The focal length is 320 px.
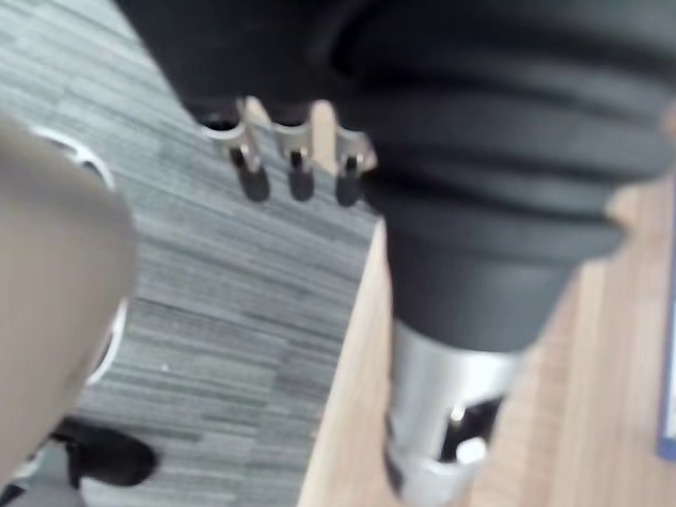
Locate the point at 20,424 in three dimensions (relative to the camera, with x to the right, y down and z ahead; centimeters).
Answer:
(-10.4, 5.6, 10.6)

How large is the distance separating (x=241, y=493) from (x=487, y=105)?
70.6cm

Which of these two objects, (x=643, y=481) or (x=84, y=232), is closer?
(x=84, y=232)

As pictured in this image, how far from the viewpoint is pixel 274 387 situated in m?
0.60

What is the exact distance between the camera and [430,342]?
0.211ft

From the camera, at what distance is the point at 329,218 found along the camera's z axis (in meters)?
0.68

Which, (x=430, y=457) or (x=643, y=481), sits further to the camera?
(x=643, y=481)

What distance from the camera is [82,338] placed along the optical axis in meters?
0.13

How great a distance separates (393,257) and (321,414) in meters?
0.65

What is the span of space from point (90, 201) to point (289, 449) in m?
0.61

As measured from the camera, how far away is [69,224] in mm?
117

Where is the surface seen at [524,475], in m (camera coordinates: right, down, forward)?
(0.161, 0.191, 0.270)

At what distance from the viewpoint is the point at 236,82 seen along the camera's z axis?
71 mm

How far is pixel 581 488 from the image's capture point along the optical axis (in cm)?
25.2

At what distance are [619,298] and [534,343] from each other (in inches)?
13.30

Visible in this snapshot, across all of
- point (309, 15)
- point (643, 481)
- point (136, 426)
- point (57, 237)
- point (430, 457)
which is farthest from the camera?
point (136, 426)

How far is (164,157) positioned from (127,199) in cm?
9.5

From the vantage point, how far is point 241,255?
23.94 inches

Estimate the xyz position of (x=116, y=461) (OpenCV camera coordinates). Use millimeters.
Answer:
(-331, 312, 486)

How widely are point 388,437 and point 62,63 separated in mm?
733

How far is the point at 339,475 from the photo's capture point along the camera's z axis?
0.52m

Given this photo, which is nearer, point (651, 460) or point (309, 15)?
point (309, 15)

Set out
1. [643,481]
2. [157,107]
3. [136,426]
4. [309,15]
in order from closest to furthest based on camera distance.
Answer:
[309,15]
[643,481]
[136,426]
[157,107]
